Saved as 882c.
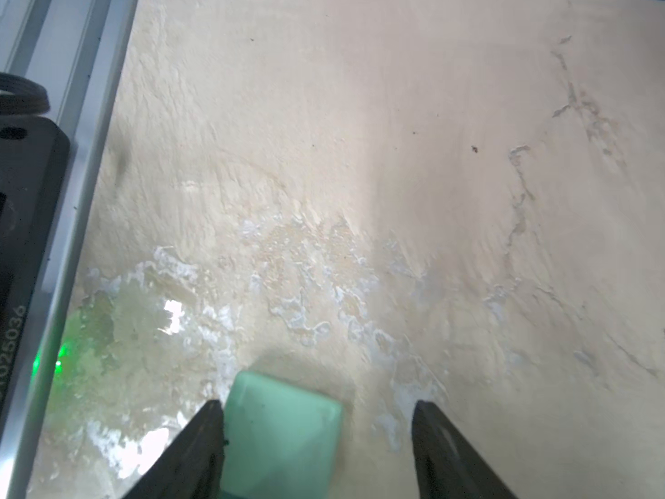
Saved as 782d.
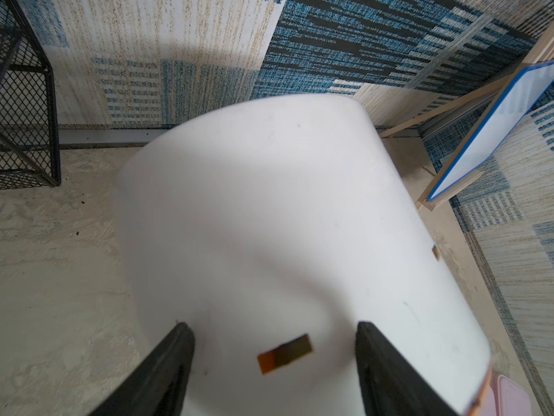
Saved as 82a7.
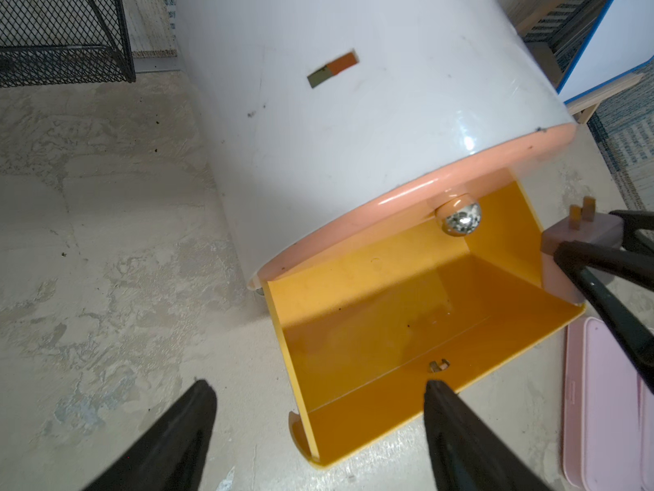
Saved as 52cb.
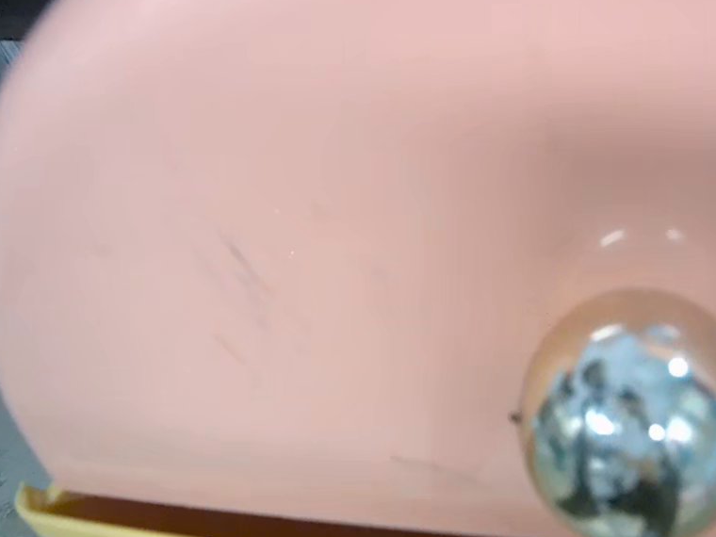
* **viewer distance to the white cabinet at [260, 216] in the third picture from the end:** 9.9 cm
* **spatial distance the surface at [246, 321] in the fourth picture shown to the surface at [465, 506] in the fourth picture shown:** 3.5 cm
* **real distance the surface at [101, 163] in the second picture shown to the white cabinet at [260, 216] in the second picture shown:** 30.4 cm
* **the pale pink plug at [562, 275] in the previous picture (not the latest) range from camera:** 18.8 cm
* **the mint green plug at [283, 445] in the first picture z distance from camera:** 9.9 cm
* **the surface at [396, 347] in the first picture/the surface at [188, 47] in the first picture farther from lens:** The surface at [188, 47] in the first picture
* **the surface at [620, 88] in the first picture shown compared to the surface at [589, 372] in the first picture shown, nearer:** The surface at [589, 372] in the first picture shown
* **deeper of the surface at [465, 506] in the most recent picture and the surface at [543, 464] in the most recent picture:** The surface at [465, 506] in the most recent picture
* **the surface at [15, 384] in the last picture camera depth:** 10.8 cm
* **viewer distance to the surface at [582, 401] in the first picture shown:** 14.7 cm
